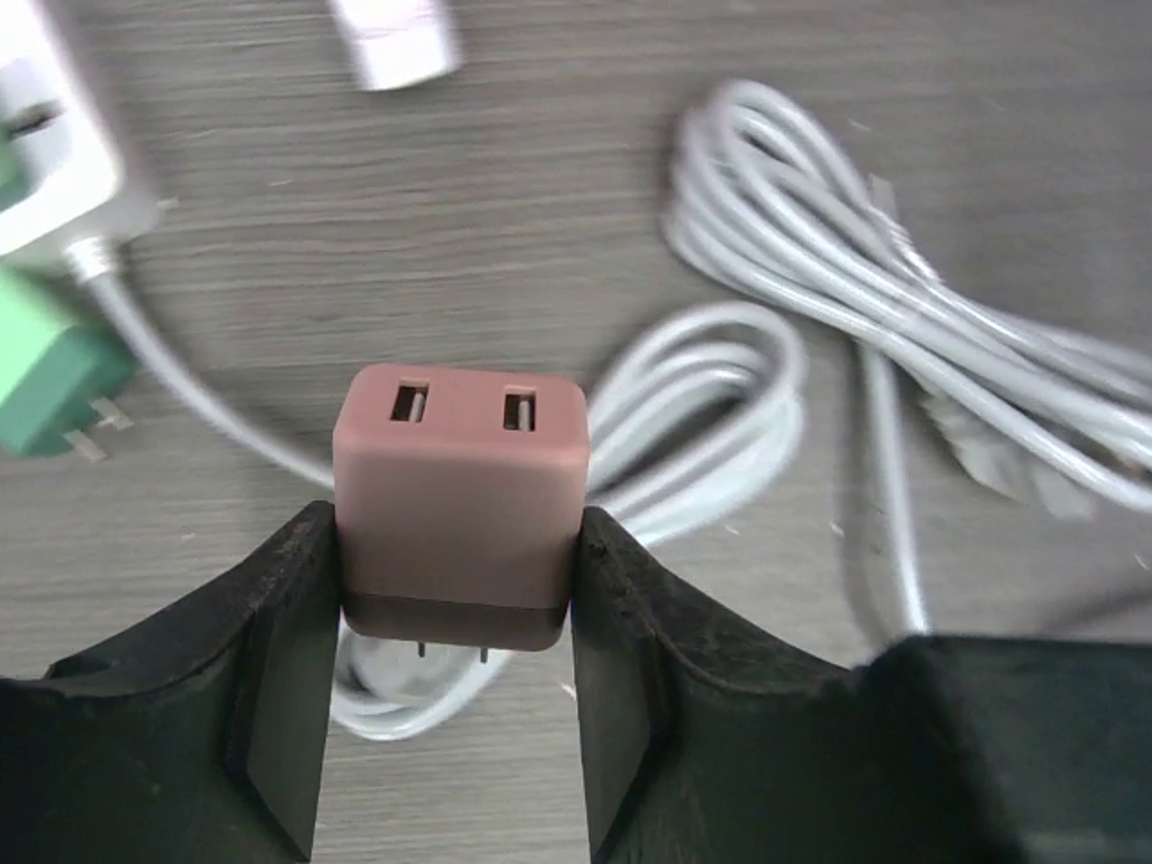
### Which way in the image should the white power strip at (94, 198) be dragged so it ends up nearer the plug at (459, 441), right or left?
Right

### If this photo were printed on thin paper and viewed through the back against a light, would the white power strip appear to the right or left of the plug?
Right

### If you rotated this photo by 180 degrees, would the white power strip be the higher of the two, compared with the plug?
No

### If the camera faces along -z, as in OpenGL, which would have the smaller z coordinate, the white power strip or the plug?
The white power strip

